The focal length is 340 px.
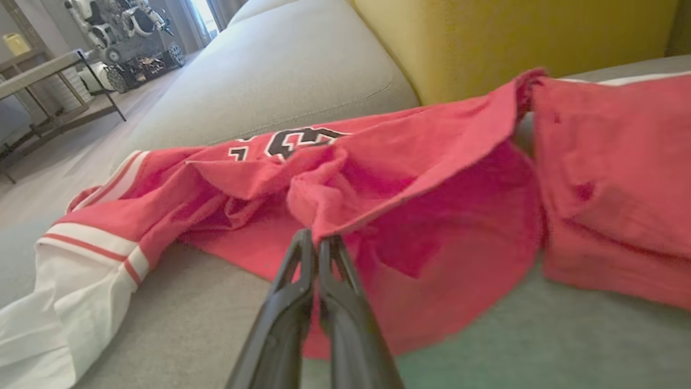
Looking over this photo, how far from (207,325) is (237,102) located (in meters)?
0.468

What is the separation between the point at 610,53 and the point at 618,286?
1.439ft

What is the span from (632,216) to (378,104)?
0.424 m

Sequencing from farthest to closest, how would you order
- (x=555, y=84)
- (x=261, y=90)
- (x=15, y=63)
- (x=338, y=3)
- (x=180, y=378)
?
(x=15, y=63) > (x=338, y=3) > (x=261, y=90) > (x=555, y=84) > (x=180, y=378)

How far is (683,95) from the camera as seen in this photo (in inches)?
7.37

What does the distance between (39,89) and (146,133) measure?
2719mm

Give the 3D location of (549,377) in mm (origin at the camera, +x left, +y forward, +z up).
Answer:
(-78, 132, -71)

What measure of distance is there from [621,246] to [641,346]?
39 millimetres

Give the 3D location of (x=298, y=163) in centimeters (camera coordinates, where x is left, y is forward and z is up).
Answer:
(2.8, 19.6, 1.8)

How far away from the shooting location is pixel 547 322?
149 mm

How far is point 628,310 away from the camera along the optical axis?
5.71 inches

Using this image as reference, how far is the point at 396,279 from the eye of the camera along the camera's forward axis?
6.57 inches

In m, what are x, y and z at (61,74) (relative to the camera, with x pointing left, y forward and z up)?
(2.271, 2.507, 0.970)

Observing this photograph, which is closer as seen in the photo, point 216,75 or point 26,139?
point 216,75

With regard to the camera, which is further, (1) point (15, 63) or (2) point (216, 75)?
(1) point (15, 63)

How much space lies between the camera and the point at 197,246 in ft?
0.771

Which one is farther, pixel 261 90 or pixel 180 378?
pixel 261 90

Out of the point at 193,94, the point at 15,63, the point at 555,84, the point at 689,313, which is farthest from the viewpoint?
the point at 15,63

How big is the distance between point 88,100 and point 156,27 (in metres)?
0.899

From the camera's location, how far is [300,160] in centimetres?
19.6

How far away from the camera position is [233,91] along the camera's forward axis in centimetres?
60.8

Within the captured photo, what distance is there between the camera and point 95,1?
2.866 meters

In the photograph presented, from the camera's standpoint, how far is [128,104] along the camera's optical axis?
2.431 meters
